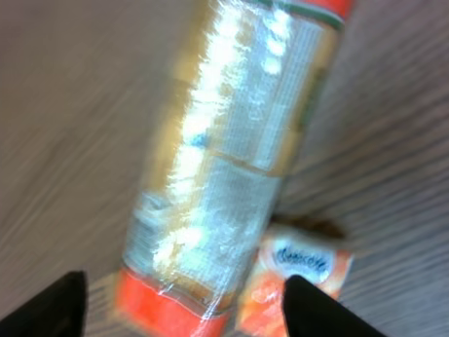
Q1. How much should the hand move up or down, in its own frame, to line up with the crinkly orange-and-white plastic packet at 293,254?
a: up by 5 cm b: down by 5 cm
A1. b

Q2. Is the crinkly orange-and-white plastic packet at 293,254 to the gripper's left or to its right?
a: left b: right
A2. b

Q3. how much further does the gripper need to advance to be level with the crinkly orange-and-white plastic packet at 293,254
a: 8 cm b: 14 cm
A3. a

